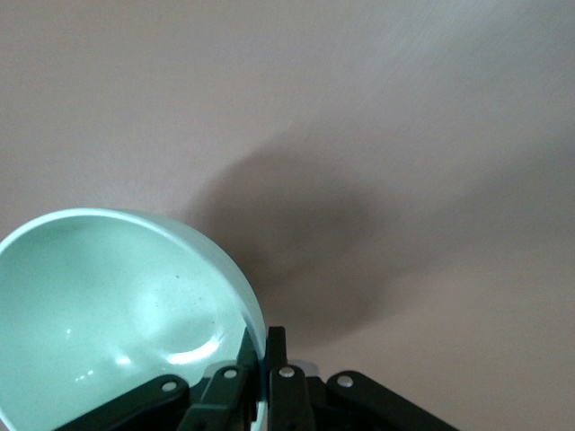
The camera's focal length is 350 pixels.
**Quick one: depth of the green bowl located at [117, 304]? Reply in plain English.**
The depth of the green bowl located at [117, 304] is 176 millimeters.

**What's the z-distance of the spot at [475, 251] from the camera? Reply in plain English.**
The z-distance from the camera to the spot at [475, 251] is 208 millimeters.

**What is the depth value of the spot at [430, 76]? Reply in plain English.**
The camera is separated from the spot at [430, 76] by 191 millimeters.

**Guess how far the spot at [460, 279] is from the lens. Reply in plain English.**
The depth of the spot at [460, 279] is 214 millimeters.

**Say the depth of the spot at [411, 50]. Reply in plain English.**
The spot at [411, 50] has a depth from the camera of 190 millimeters.

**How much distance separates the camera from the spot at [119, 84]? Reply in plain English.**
The distance between the lens and the spot at [119, 84] is 221 millimeters.

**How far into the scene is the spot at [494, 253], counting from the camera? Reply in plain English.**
The scene depth at the spot at [494, 253] is 207 millimeters.

